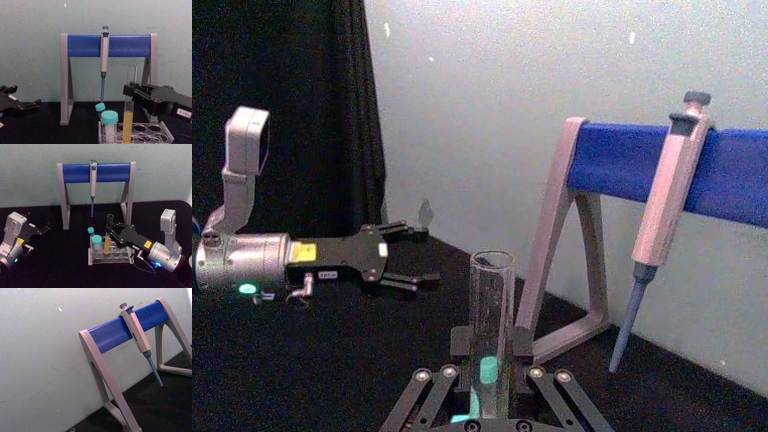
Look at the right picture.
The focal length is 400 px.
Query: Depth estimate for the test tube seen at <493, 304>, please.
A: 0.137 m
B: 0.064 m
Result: A
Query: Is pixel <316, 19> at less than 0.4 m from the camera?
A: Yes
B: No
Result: B
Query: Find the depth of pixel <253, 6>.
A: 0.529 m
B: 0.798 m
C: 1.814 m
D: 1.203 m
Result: B
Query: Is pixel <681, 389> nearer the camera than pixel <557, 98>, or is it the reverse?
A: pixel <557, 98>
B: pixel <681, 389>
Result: B
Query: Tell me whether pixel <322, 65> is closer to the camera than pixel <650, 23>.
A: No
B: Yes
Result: A
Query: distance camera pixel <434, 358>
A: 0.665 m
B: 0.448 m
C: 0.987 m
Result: B
